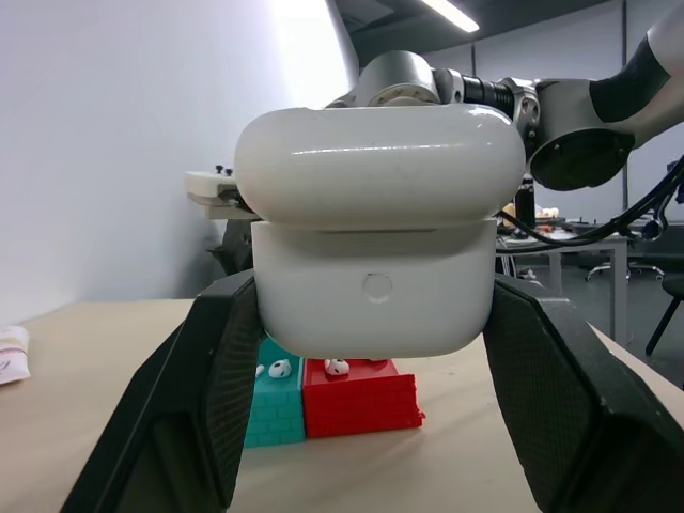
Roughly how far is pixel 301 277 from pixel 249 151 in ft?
0.088

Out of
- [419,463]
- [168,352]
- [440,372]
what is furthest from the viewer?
[440,372]

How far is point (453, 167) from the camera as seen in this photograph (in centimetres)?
7.1

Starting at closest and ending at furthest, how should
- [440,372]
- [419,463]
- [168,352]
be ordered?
[168,352]
[419,463]
[440,372]

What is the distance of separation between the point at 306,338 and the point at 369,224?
2.8 centimetres

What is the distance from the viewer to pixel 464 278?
84 mm

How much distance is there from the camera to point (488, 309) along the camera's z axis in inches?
3.50

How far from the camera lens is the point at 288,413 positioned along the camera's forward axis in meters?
0.260

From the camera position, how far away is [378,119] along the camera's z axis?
7.4 centimetres

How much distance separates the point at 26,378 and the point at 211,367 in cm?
43.8

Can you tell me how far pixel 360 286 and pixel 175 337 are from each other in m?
0.035

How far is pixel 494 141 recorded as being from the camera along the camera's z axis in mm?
72

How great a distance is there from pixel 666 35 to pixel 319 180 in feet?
1.039

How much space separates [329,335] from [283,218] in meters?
0.026

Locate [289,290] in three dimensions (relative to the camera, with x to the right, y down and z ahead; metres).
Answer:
(-0.011, 0.007, 0.087)

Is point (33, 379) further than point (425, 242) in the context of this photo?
Yes

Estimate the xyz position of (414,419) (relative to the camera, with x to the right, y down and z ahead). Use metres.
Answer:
(0.046, 0.103, 0.266)

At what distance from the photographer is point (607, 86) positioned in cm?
29.4

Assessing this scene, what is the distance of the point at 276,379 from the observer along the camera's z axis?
284mm

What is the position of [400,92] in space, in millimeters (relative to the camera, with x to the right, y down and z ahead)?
(35, -99, 252)

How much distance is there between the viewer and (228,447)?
0.232 ft

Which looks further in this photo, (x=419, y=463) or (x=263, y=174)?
(x=419, y=463)

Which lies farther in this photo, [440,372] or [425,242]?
[440,372]
